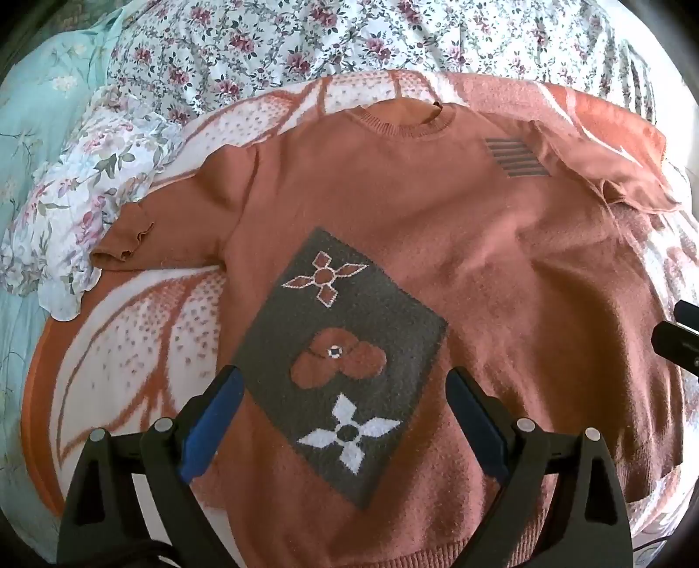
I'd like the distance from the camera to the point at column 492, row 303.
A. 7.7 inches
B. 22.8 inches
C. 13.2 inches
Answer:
A
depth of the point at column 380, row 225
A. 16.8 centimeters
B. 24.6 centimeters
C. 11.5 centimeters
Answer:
B
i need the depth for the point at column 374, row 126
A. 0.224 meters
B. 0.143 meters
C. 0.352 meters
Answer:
C
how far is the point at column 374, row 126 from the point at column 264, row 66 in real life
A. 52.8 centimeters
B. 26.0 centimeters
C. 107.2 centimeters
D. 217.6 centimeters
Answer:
B
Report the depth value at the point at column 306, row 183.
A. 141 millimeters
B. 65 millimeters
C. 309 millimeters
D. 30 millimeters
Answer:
C
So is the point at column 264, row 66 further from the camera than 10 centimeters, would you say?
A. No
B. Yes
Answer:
B
